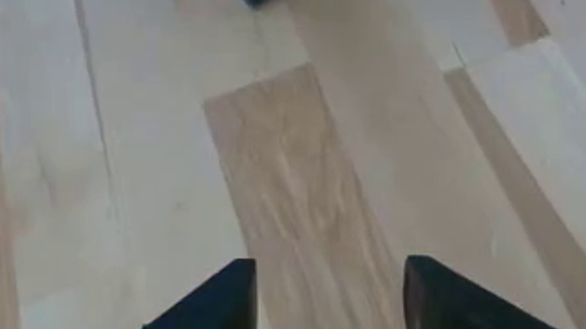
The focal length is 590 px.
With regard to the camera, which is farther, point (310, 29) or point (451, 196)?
point (310, 29)

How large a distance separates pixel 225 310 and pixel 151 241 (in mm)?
141

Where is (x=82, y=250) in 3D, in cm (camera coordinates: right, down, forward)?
(-7.9, 3.2, 21.7)

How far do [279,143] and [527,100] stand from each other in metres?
0.091

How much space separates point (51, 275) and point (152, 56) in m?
0.099

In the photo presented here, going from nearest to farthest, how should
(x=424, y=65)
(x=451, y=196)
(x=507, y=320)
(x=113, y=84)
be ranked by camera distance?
(x=507, y=320)
(x=451, y=196)
(x=424, y=65)
(x=113, y=84)

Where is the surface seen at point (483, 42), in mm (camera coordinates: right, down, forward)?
(73, -47, 227)

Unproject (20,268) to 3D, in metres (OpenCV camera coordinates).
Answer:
(-0.103, 0.040, 0.218)

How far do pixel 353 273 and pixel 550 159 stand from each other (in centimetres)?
7.9

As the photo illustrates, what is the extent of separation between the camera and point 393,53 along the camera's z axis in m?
0.232

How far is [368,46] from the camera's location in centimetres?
23.5

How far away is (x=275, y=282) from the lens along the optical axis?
7.88 inches

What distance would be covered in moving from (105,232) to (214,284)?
14.1cm

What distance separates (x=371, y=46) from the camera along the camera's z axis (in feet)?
0.771

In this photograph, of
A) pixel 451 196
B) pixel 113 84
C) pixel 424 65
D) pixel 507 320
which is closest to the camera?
pixel 507 320

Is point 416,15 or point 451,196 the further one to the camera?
point 416,15

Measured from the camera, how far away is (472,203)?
201 mm

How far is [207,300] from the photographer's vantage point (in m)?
0.085

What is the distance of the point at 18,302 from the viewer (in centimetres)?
21.2

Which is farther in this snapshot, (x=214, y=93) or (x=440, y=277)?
(x=214, y=93)

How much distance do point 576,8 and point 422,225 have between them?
0.347 feet

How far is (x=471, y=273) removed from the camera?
0.191 metres

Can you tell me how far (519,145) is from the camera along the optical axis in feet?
0.680
